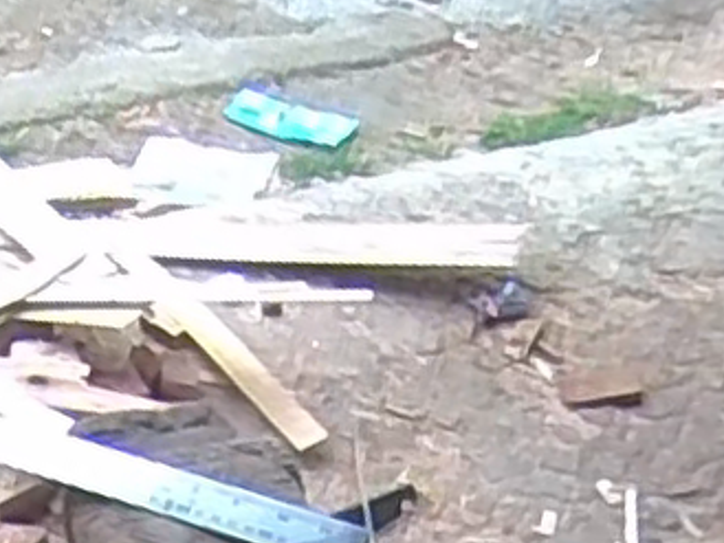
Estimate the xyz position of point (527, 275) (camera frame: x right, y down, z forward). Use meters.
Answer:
(0.242, 0.008, 2.057)

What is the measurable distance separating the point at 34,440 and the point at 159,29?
1355 mm

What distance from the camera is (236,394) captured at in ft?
5.900

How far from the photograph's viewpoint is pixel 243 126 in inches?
97.04

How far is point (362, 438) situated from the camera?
69.89 inches

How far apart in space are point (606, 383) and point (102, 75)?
1.174 m

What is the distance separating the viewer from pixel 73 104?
2.462 meters

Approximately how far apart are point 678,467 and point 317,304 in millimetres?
521

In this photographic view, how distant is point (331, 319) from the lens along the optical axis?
1.890 m

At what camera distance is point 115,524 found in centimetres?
73.3

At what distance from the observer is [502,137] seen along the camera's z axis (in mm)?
2509

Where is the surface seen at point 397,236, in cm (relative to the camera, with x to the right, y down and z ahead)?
(5.1, -5.3, 207.2)

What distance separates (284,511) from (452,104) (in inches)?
74.30

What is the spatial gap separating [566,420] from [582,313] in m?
0.233

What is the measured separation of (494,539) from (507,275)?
18.84 inches

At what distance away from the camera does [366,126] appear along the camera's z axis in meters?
2.460

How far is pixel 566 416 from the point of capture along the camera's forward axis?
186.0cm

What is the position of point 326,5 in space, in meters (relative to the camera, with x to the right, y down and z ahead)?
(-0.079, -0.563, 2.888)
